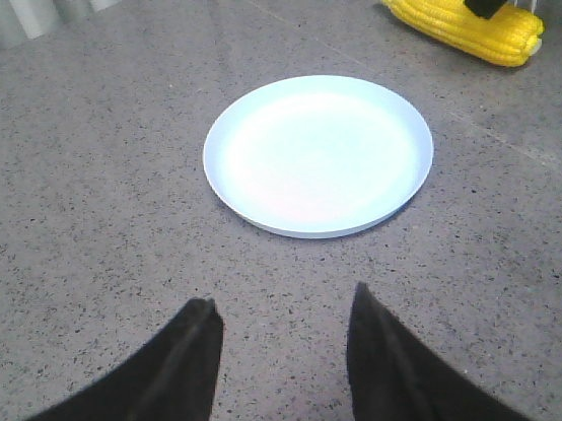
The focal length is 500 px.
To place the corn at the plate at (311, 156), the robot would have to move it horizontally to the left in the image.
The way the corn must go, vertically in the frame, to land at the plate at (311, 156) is down.
